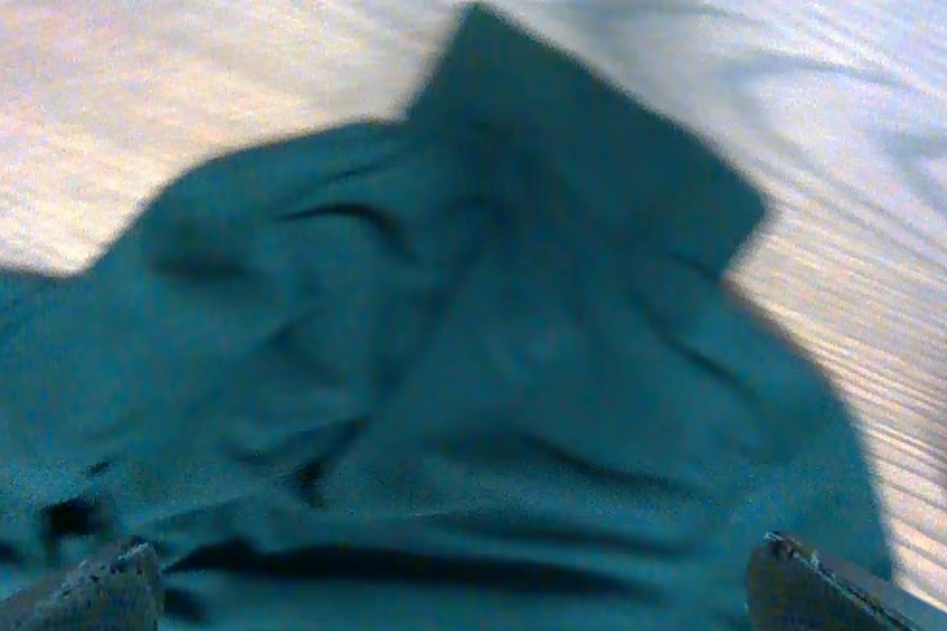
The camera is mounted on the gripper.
**What distance is the fabric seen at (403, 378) from the robot's fingertips? Tell me briefly.**
approx 9.7 inches

